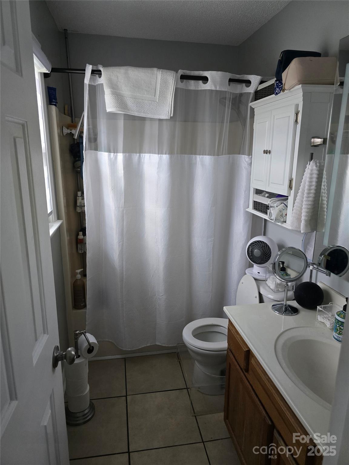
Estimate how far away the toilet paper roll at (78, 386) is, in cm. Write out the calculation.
Endpoints: (65, 387), (89, 387)
Real span ≈ 13.8 cm
Span in pixels = 89 − 65 = 24 px
Focal length ≈ 310 px
Distance = focal length × real span ÷ span in pixels = 310 × 13.8 ÷ 24 = 178.2 cm
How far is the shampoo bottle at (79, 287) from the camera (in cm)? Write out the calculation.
Endpoints: (78, 269), (79, 309)
Real span ≈ 29.3 cm
Span in pixels = √((79 − 78)² + (309 − 269)²) = 40 px
Distance = focal length × real span ÷ span in pixels = 310 × 29.3 ÷ 40 = 227.1 cm
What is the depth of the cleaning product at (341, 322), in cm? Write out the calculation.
Endpoints: (346, 298), (339, 342)
Real span ≈ 18.5 cm
Span in pixels = √((346 − 339)² + (342 − 298)²) = 45 px
Distance = focal length × real span ÷ span in pixels = 310 × 18.5 ÷ 45 = 127.4 cm
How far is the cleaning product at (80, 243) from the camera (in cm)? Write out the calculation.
Endpoints: (80, 231), (80, 253)
Real span ≈ 18.8 cm
Span in pixels = 253 − 231 = 22 px
Distance = focal length × real span ÷ span in pixels = 310 × 18.8 ÷ 22 = 264.9 cm
